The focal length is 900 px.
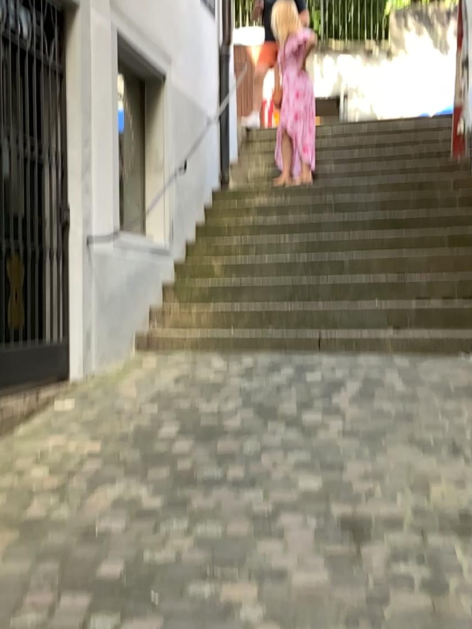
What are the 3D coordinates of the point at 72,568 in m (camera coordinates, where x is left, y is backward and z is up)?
(0.47, -2.66, -0.74)

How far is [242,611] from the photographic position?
2.35m

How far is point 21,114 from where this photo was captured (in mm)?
4406

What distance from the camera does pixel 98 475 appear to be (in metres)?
3.50

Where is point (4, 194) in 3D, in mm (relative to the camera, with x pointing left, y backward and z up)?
(1100, -4297, 569)

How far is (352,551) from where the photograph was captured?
268cm

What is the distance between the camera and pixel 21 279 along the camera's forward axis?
14.7ft

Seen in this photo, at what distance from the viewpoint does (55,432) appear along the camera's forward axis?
413cm

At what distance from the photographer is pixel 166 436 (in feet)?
13.0

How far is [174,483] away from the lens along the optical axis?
11.0ft

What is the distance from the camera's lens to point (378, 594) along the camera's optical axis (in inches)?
94.9
